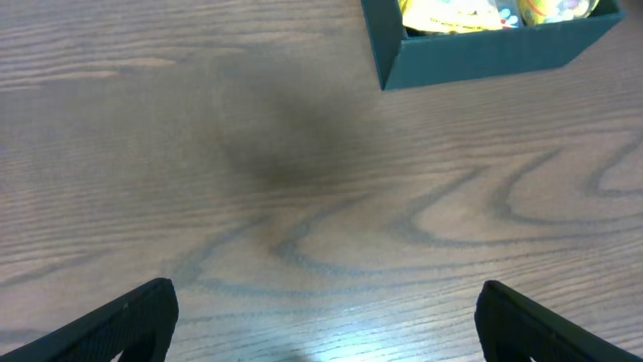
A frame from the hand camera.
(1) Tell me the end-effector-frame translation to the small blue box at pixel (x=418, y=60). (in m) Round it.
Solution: right 0.08m, up 0.04m, forward 0.24m
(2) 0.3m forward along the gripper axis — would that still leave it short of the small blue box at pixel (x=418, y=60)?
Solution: no
